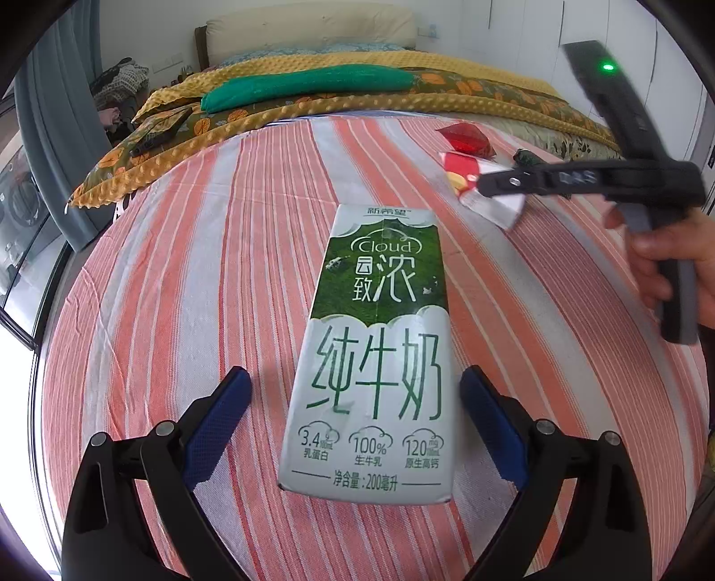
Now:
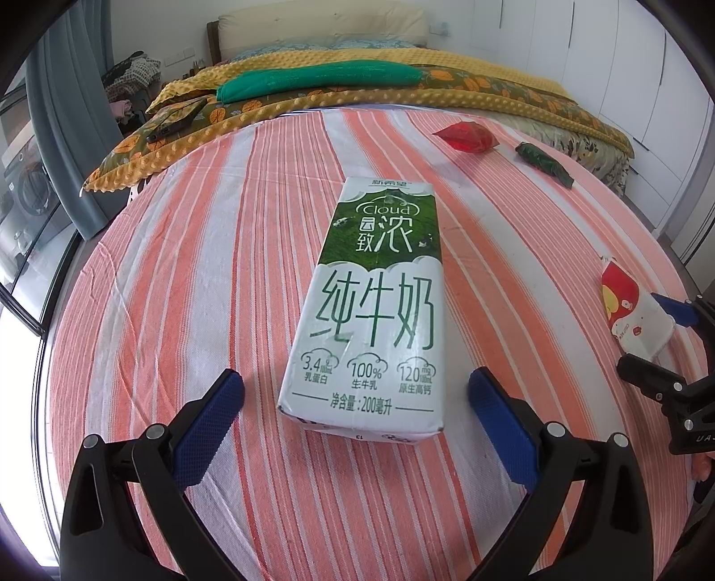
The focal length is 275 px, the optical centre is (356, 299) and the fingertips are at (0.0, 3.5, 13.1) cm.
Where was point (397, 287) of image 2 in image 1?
[401, 347]
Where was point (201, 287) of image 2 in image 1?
[187, 326]
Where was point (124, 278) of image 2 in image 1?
[108, 312]
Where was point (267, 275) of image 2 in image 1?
[256, 313]
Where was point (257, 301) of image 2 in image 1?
[247, 345]
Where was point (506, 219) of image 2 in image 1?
[509, 239]
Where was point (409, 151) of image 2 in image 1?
[403, 164]
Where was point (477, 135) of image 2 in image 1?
[473, 144]
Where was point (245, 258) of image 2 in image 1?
[231, 293]
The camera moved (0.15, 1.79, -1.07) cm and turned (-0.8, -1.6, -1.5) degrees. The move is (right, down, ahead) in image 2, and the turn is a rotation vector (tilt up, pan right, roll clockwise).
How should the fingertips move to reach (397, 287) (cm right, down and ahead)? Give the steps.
Same point in image 1: (401, 347)
Lens distortion: small
With the camera's turn undone = (401, 347) rotated by (0.8, 1.6, 1.5) degrees = (408, 345)
Parallax in y = 345 - 287 = 58 px
Pixels from centre = 345 - 299 = 46 px
Depth = (focal length · move down - pixels from centre · move ahead) / parallax = (275 · 1.79 - 46 · (-1.07)) / 58 = (492.25 - (-49.22)) / 58 = 541.47 / 58 = 9.3 cm
Right of the camera = (x - centre x) · depth / focal length = (397 - 356) · 9.3 / 275 = 1.4 cm
Down from the camera = (y - centre y) · depth / focal length = (287 - 299) · 9.3 / 275 = -0.4 cm
Offset = (right, down, depth) - fingertips = (1.4, -0.4, 9.3) - (0.0, 3.5, 13.1) = (1.4, -3.9, -3.8) cm
Between the fingers? no
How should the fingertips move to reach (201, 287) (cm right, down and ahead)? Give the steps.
Same point in image 1: (187, 326)
Lens distortion: too large to triangulate
Depth ≈ 14.3 cm
Right of the camera ≈ -9.1 cm
Down from the camera ≈ -0.7 cm
Offset = (right, down, depth) - fingertips = (-9.1, -0.7, 14.3) - (0.0, 3.5, 13.1) = (-9.1, -4.2, 1.2) cm
Between the fingers? no
